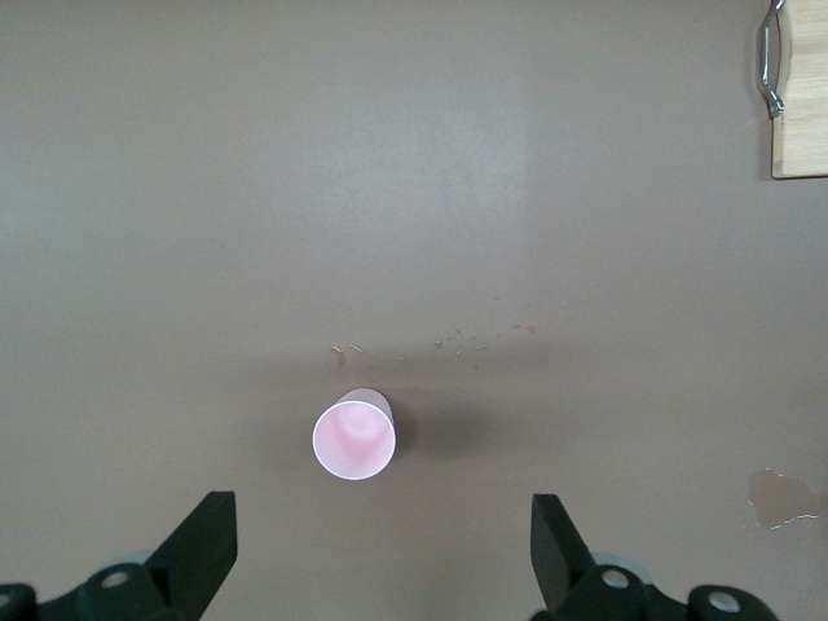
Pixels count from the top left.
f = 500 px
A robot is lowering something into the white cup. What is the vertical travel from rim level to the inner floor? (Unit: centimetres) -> 7.4
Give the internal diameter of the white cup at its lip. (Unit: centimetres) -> 7.0
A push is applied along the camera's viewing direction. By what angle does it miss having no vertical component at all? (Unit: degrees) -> 83
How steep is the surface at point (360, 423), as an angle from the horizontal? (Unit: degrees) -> 7
